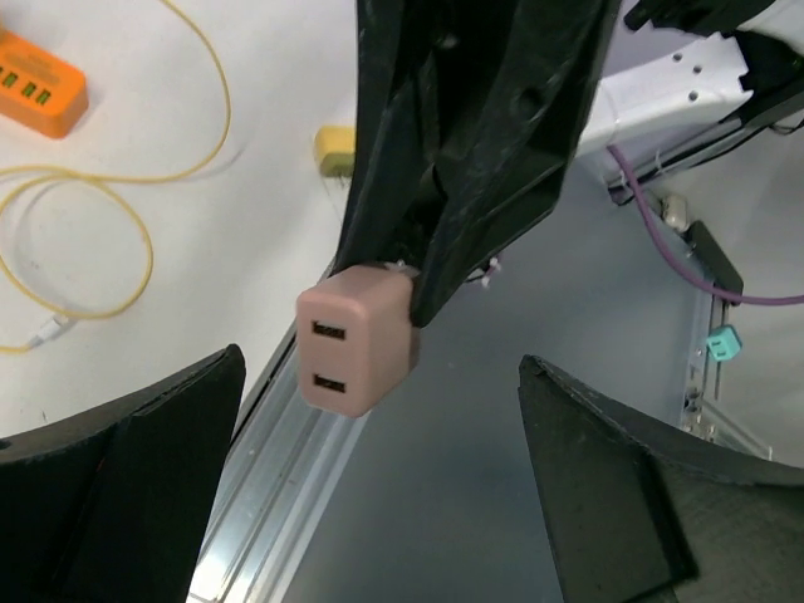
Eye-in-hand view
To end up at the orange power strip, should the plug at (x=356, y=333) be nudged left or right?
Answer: left
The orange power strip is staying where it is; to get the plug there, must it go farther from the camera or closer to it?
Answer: farther
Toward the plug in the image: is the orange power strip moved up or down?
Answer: down
